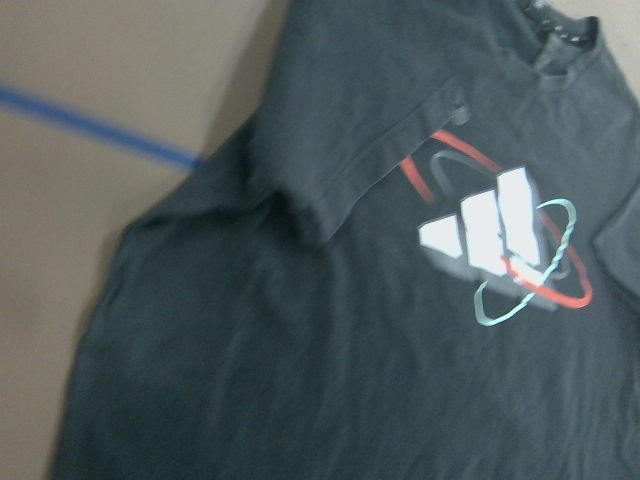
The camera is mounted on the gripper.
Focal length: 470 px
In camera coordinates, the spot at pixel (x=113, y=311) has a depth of 223 mm.
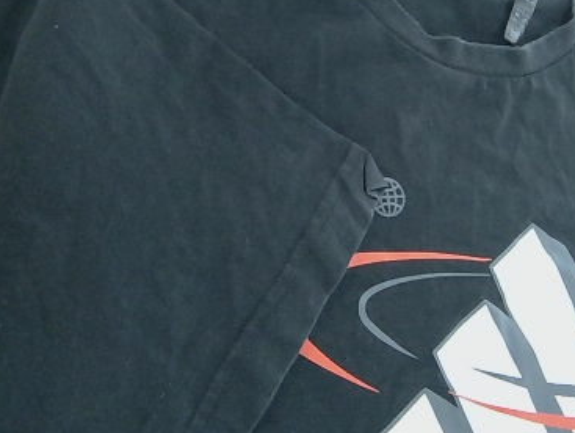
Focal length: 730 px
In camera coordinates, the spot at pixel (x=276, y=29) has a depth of 310 mm.
